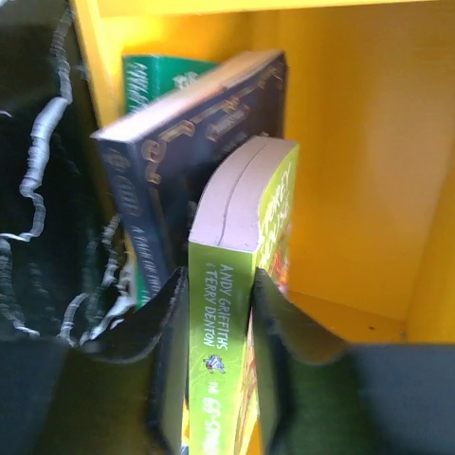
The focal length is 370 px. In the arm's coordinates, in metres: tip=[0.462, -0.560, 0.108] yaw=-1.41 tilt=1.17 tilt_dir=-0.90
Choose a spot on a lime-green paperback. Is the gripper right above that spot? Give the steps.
Lime-green paperback: pixel (237, 284)
Spot straight below the gripper: (142, 257)
Gap right in the picture: about -0.012 m, after correcting for the viewing angle (in raw pixels, the point is right of the landing spot)
Gap up in the picture: about 0.007 m, after correcting for the viewing angle (in raw pixels, the point is below the landing spot)
Picture right, in the arm's axes = (cos(yaw), sin(yaw)) = (cos(-1.41), sin(-1.41)) = (0.160, -0.987)
Picture up, in the arm's axes = (-sin(yaw), cos(yaw)) = (0.987, 0.160)
Move = gap right * picture right + gap up * picture up = -0.012 * (0.160, -0.987) + 0.007 * (0.987, 0.160) = (0.005, 0.013) m
New position = tip + move = (0.462, -0.560) + (0.005, 0.013) = (0.467, -0.547) m
Distance to move = sqrt(0.005^2 + 0.013^2) = 0.014 m
Lined up (within 0.02 m)? 0.014 < 0.02, so yes
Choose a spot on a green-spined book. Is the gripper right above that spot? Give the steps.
Green-spined book: pixel (156, 74)
Spot straight below the gripper: (142, 257)
Gap right in the picture: about 0.034 m
Gap up in the picture: about 0.076 m
Picture right, in the arm's axes = (cos(yaw), sin(yaw)) = (cos(-1.41), sin(-1.41)) = (0.160, -0.987)
Picture up, in the arm's axes = (-sin(yaw), cos(yaw)) = (0.987, 0.160)
Move = gap right * picture right + gap up * picture up = 0.034 * (0.160, -0.987) + 0.076 * (0.987, 0.160) = (0.080, -0.021) m
New position = tip + move = (0.462, -0.560) + (0.080, -0.021) = (0.542, -0.581) m
Distance to move = sqrt(0.080^2 + (-0.021)^2) = 0.083 m
Lined up (within 0.02 m)? 0.083 >= 0.02, so no
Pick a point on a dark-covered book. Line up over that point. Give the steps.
Dark-covered book: pixel (175, 180)
Spot straight below the gripper: (142, 257)
Gap right in the picture: about 0.014 m
Gap up in the picture: about 0.033 m
Picture right, in the arm's axes = (cos(yaw), sin(yaw)) = (cos(-1.41), sin(-1.41)) = (0.160, -0.987)
Picture up, in the arm's axes = (-sin(yaw), cos(yaw)) = (0.987, 0.160)
Move = gap right * picture right + gap up * picture up = 0.014 * (0.160, -0.987) + 0.033 * (0.987, 0.160) = (0.035, -0.009) m
New position = tip + move = (0.462, -0.560) + (0.035, -0.009) = (0.497, -0.569) m
Distance to move = sqrt(0.035^2 + (-0.009)^2) = 0.036 m
Lined up already (within 0.02 m)? 0.036 >= 0.02, so no
